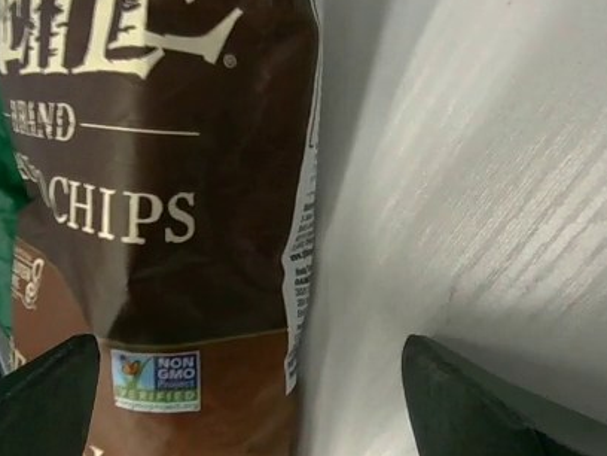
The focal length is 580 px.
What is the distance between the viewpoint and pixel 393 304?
0.519ft

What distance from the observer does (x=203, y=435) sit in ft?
0.513

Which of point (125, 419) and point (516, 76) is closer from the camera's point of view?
point (516, 76)

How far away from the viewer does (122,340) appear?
14.8cm

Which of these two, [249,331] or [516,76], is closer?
[516,76]

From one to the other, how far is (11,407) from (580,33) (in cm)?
13.1

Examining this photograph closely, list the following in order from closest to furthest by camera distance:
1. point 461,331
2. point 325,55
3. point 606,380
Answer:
point 606,380, point 461,331, point 325,55

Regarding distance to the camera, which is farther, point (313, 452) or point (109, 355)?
point (313, 452)

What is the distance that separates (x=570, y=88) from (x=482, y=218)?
0.107 ft

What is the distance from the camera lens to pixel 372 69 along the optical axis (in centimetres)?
16.3

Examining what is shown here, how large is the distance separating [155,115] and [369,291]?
74 millimetres

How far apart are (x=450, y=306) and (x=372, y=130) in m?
0.052

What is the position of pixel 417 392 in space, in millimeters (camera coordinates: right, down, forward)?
(26, 38, 136)

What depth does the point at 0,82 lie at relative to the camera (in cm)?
19.7

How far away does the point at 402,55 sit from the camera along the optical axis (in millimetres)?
156

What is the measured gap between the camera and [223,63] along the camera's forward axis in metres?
0.137

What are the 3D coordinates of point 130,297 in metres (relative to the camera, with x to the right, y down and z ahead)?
(-0.044, 0.018, 0.145)

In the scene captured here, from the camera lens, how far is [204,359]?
6.03 inches

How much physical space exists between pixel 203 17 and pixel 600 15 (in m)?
0.082

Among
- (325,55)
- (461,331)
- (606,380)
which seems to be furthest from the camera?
(325,55)

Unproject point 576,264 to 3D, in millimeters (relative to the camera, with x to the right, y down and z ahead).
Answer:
(57, 8, 126)

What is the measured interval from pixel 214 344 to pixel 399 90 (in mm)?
83

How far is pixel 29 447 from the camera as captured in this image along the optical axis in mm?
99
